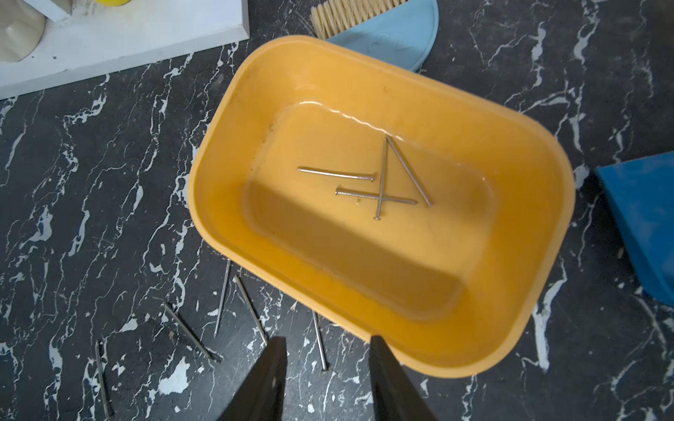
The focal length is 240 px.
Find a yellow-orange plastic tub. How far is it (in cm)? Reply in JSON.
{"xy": [434, 276], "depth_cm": 20.6}
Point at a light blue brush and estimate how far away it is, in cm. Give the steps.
Position in the image: (387, 29)
Edge pixels: (317, 35), (435, 35)
Span in pixels = 435 - 317 = 118 px
Actual span ≈ 11.7 cm
Depth = focal length · actual span / span in pixels = 240 · 11.7 / 118 = 23.8 cm
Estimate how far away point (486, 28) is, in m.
0.228
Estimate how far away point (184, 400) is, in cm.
23.5
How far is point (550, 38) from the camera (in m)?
0.218
